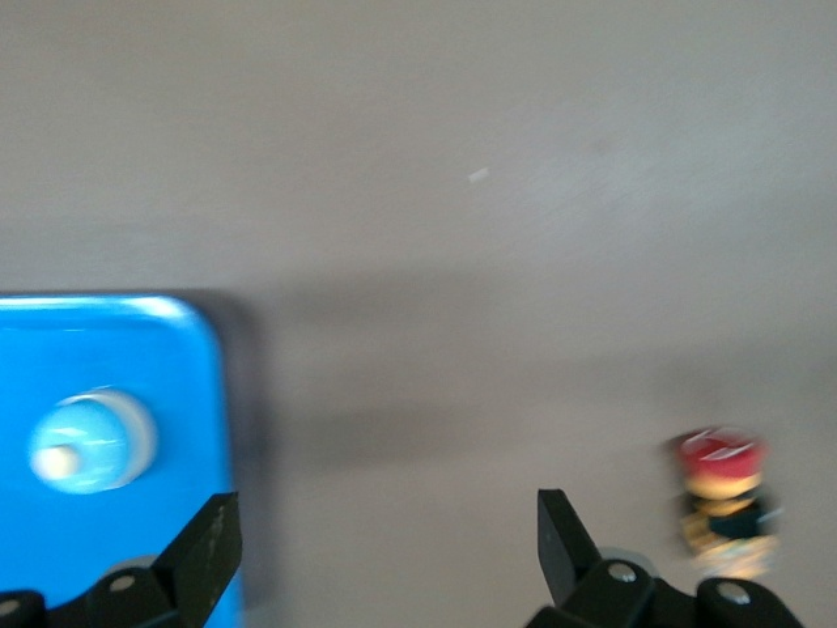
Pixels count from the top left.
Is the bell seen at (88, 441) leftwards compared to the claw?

yes

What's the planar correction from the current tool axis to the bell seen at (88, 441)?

left by 187 mm and down by 31 mm

